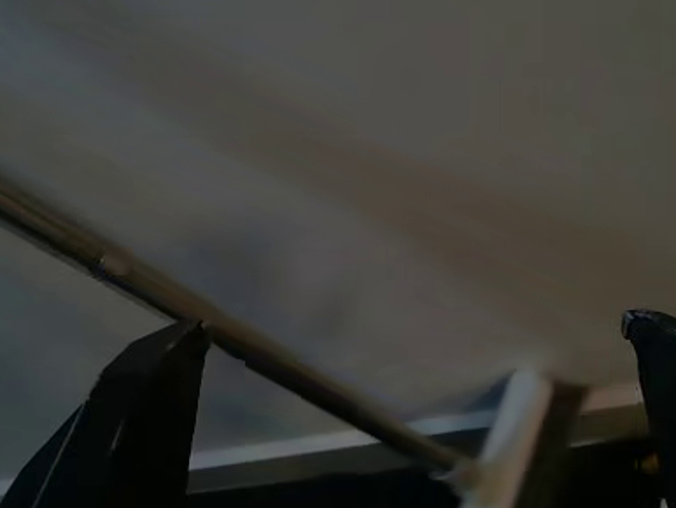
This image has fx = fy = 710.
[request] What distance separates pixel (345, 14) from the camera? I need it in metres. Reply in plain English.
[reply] From the viewpoint of this photo, pixel (345, 14) is 0.286 metres away.
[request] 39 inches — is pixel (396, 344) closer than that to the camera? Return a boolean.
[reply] True
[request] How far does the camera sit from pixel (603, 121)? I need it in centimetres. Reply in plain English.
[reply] The depth of pixel (603, 121) is 34.1 centimetres.
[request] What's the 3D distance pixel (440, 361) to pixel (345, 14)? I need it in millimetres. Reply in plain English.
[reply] Measured point to point, pixel (440, 361) and pixel (345, 14) are 333 millimetres apart.
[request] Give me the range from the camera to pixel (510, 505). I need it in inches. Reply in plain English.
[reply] Pixel (510, 505) lies at roughly 19.0 inches from the camera.
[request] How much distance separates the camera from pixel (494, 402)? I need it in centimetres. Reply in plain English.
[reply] The camera sees pixel (494, 402) at a depth of 61.7 centimetres.
